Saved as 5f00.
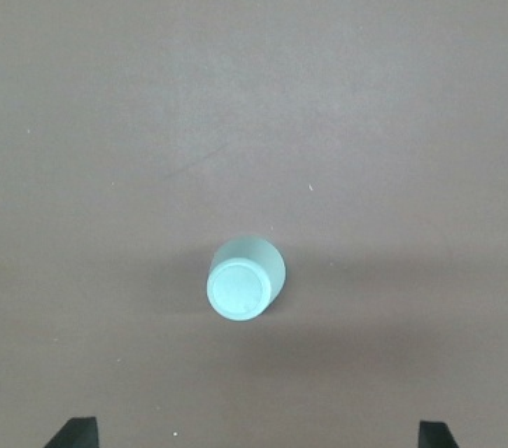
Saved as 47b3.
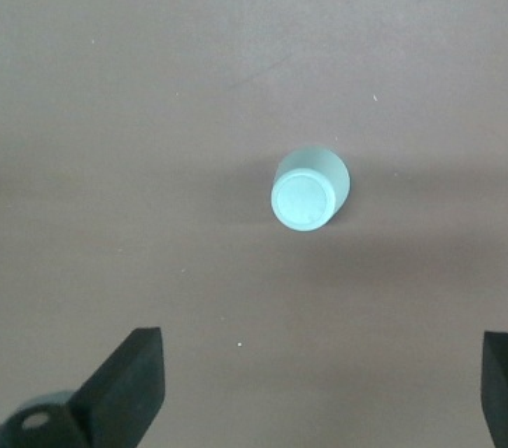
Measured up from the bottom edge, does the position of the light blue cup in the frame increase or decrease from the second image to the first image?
decrease
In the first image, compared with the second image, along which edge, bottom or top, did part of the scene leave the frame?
bottom
